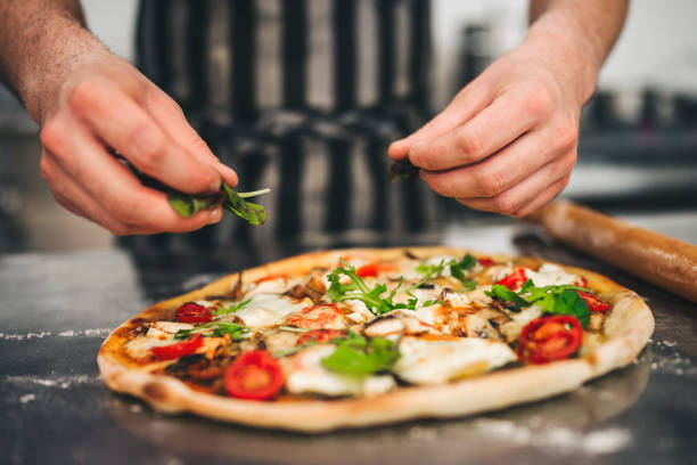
<question>Sanity check: how long is the pizza really?
[1] 0.32 m
[2] 0.63 m
[3] 1.27 m
[4] 2.54 m</question>
<answer>1</answer>
<question>The red tomato piece at column 549, row 339: how long?
[1] 0.02 m
[2] 0.04 m</question>
<answer>2</answer>
<question>Estimate the actual length of the pizza crust.
[1] 0.10 m
[2] 0.16 m
[3] 0.26 m</question>
<answer>3</answer>
<question>depth from camera for the red tomato piece at column 549, row 339
[1] 0.38 m
[2] 2.20 m
[3] 0.68 m
[4] 1.22 m</question>
<answer>1</answer>
